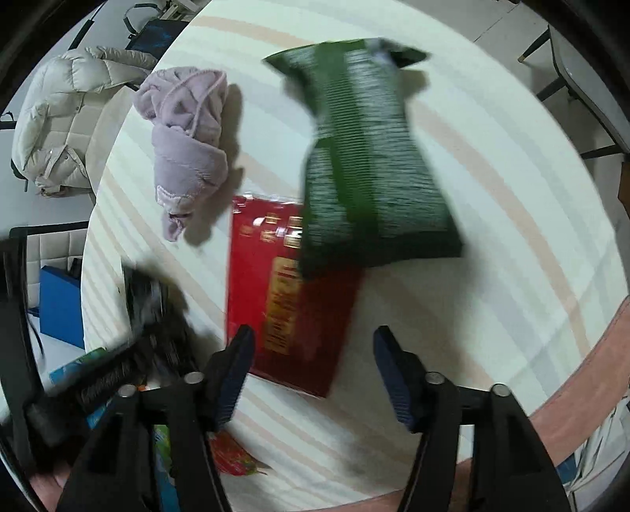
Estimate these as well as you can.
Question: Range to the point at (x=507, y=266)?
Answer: 10.1 cm

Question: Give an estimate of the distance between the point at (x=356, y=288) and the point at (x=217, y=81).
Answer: 14.6 cm

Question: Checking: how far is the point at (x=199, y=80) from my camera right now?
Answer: 9.9 cm

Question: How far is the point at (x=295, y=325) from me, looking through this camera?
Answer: 13.4 cm

